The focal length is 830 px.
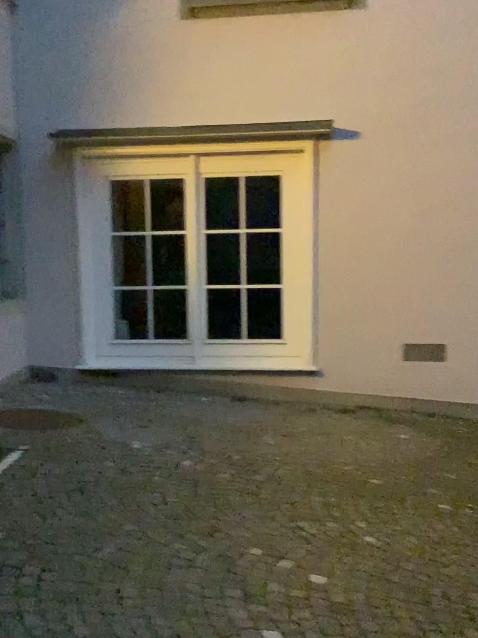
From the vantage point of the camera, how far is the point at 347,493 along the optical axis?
4.52 metres

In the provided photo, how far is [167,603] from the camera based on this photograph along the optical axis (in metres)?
3.11

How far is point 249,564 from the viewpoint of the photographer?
353cm

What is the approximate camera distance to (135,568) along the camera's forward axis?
3.38m

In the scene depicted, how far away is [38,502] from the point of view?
400 cm

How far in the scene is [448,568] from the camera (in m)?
3.69

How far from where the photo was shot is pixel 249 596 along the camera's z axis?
3245 mm

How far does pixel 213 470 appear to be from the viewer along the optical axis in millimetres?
4730

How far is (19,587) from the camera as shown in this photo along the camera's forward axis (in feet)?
10.2
